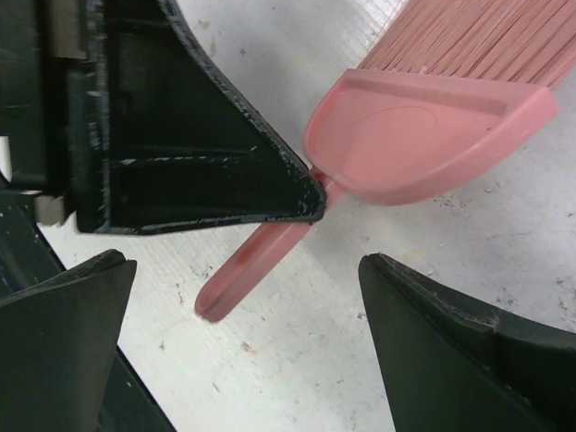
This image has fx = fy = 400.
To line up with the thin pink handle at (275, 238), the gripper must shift right.
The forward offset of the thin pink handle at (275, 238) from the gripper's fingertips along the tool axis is 12 mm.
